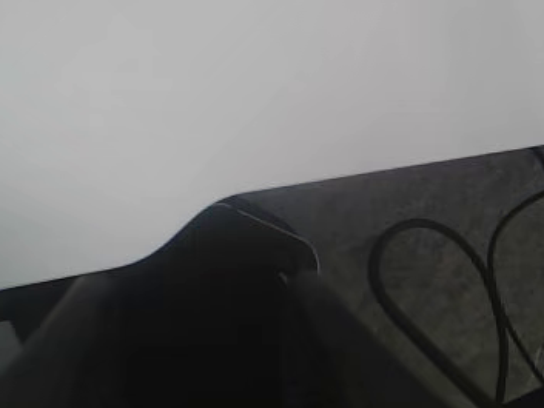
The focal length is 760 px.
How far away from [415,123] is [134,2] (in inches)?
6.74

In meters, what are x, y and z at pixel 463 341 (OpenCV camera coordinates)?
(0.423, 0.303, 1.808)

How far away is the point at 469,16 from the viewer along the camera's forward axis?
436 mm

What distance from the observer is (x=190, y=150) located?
0.364m

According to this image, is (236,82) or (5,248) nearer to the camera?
(5,248)

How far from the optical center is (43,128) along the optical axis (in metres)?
0.329

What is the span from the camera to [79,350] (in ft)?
0.304

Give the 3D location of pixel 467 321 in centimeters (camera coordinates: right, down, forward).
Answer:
(43.5, 25.9, 180.9)

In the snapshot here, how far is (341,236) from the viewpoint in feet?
5.311

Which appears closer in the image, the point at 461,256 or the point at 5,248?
the point at 5,248

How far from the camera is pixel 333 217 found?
63.23 inches

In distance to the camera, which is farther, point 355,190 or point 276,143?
point 355,190

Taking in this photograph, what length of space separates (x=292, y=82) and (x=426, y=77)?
0.275ft

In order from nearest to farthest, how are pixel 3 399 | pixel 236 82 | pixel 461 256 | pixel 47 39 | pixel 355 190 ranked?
pixel 3 399
pixel 47 39
pixel 236 82
pixel 355 190
pixel 461 256

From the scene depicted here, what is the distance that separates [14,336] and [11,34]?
74.7 centimetres

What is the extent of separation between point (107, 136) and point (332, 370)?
0.885ft

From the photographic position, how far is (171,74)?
0.356 metres

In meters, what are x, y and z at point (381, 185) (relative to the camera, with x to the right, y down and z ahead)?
(0.231, -0.041, 1.656)

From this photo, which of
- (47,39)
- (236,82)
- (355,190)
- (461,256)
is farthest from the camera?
(461,256)

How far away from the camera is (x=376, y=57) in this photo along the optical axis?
1.346 feet

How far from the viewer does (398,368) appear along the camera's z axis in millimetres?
92

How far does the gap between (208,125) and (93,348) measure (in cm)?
27.9

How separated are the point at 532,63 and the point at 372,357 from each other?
15.83 inches
